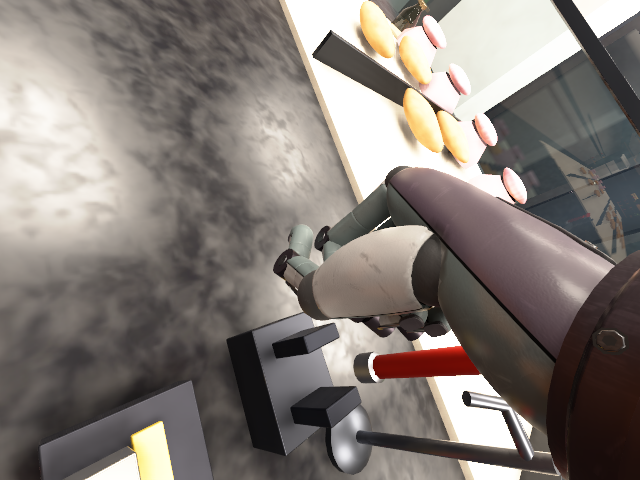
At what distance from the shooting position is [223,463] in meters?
0.303

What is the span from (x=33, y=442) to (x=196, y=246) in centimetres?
22.6

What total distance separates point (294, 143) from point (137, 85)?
0.292 meters

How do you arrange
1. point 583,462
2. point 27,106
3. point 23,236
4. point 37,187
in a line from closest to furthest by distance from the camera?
point 583,462 → point 23,236 → point 37,187 → point 27,106

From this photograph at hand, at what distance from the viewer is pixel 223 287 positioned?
378 millimetres

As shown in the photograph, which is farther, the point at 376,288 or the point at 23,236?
the point at 23,236

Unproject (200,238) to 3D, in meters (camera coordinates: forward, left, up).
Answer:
(0.383, 0.166, 0.002)

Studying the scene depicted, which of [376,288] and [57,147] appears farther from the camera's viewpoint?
[57,147]

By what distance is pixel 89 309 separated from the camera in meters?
0.278

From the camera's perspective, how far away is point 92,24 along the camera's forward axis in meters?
0.398

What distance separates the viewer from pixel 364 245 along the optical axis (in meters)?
0.093

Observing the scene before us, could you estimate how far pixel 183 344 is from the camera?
12.64 inches

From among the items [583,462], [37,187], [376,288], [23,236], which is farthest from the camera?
[37,187]

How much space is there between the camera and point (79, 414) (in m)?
0.247

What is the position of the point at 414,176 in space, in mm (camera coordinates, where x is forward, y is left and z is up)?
(108, -37, 25)

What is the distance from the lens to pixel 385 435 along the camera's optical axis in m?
0.368

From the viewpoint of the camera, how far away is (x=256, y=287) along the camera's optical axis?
16.19 inches

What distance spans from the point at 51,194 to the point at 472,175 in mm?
1704

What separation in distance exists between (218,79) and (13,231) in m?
0.409

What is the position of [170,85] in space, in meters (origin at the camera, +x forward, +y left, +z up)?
(0.447, 0.242, 0.250)

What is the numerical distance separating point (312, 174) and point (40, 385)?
0.509 metres

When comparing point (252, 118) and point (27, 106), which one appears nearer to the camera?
point (27, 106)

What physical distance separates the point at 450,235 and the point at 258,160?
485mm
